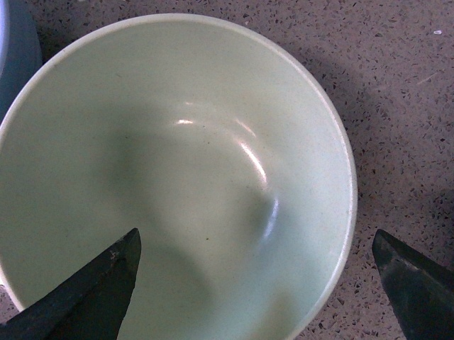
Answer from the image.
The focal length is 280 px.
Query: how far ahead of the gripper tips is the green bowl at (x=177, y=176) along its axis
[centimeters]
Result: 5.8 cm
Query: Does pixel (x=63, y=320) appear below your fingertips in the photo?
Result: yes
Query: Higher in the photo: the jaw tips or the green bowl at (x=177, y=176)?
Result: the green bowl at (x=177, y=176)
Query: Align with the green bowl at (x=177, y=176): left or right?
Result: left
